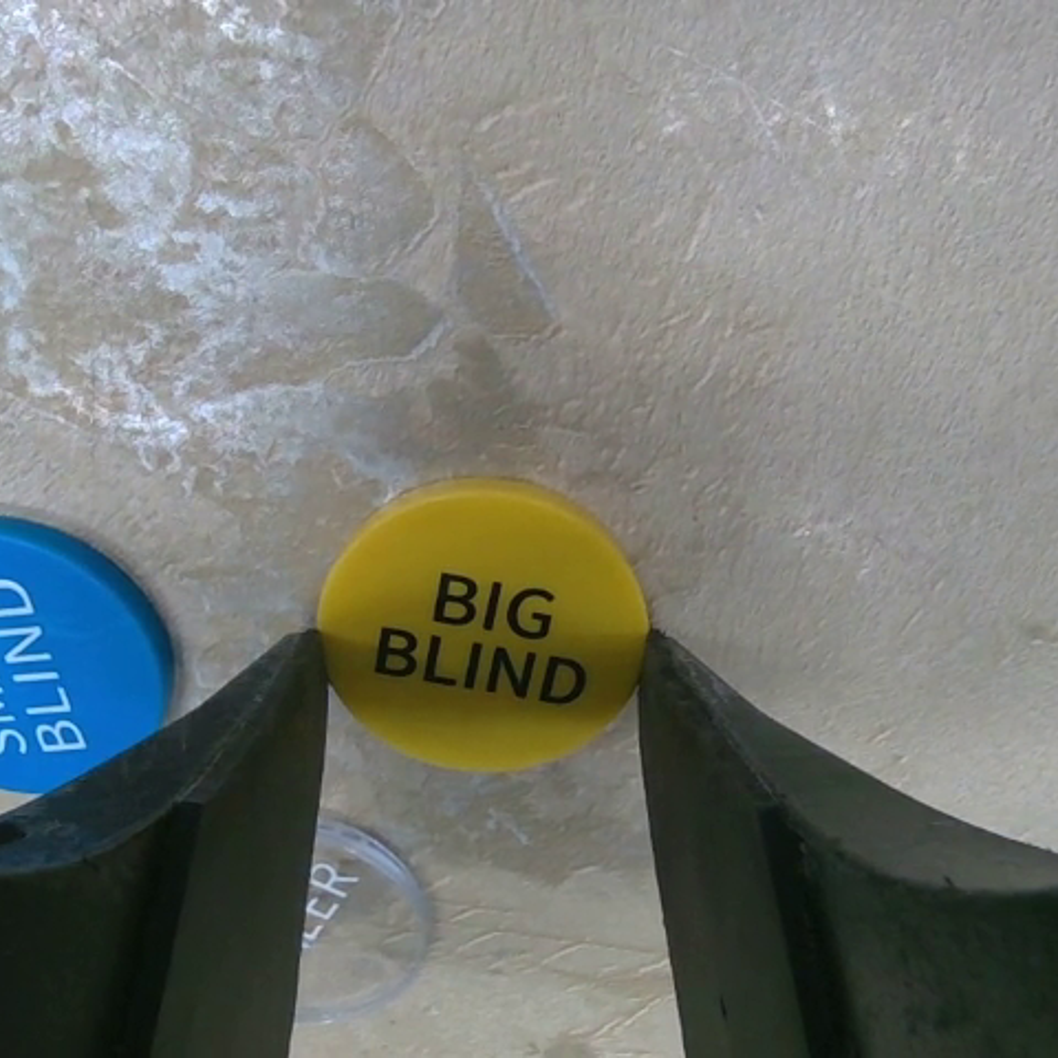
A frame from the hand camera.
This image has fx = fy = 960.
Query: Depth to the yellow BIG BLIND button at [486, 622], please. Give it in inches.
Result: ~5.6 inches.
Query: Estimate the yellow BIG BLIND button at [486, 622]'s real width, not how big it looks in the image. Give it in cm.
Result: ~4.9 centimetres.
